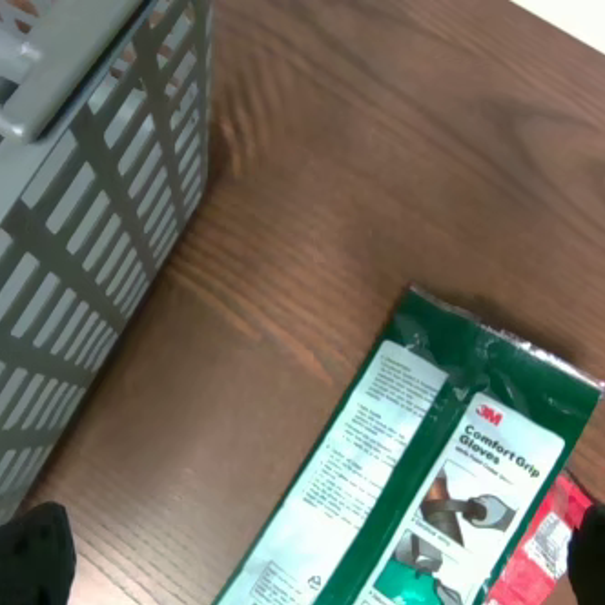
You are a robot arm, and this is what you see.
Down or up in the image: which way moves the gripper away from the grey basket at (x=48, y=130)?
Down
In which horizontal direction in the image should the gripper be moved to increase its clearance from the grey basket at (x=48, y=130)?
Right
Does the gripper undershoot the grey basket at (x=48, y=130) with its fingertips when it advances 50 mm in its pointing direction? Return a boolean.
True
